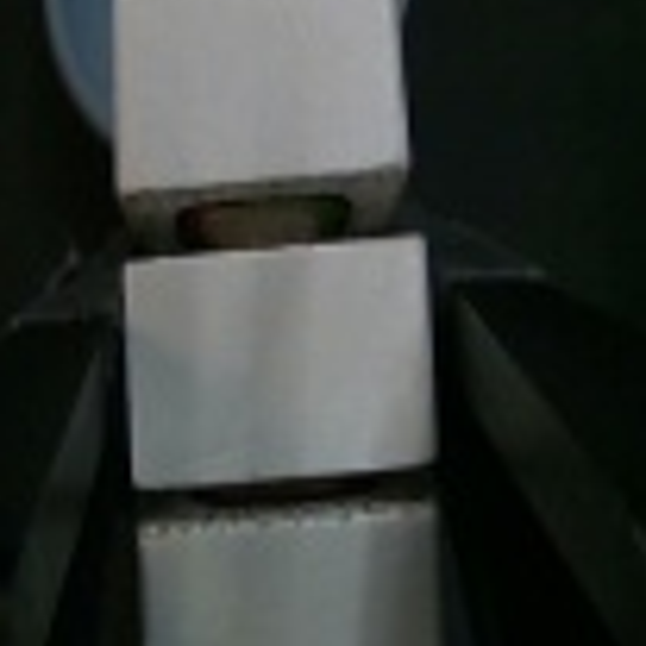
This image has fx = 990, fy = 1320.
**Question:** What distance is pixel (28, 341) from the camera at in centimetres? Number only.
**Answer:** 10.5

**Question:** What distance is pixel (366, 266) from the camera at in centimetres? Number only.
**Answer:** 11.3

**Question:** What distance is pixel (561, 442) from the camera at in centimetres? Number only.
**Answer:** 9.1

